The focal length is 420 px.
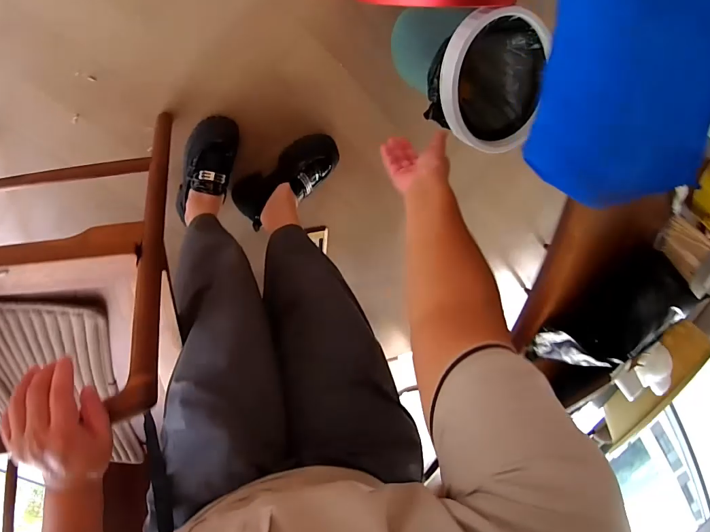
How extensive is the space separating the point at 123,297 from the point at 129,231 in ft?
0.31

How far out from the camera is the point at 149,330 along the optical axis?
39.1cm

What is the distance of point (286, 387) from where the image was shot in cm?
61.3

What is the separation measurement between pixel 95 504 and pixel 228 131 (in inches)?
29.93

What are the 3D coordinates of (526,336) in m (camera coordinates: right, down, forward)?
(0.162, 0.067, 0.363)

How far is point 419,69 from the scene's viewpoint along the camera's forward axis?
92.0cm

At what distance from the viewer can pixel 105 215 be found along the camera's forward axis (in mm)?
909

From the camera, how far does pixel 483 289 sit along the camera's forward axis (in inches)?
14.76

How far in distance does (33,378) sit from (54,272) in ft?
0.73

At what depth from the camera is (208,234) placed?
76.2 cm

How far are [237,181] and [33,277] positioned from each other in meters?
0.65

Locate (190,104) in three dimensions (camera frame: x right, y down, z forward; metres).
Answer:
(-0.359, -0.364, 0.837)

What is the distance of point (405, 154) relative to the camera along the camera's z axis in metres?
0.64

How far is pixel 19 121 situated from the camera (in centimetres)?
64.3

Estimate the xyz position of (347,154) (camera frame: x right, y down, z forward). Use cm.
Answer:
(-1.7, -30.6, 114.1)

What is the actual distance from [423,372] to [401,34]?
0.79 metres

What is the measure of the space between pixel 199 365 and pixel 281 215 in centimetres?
46.1

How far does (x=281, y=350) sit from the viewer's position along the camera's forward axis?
2.175ft
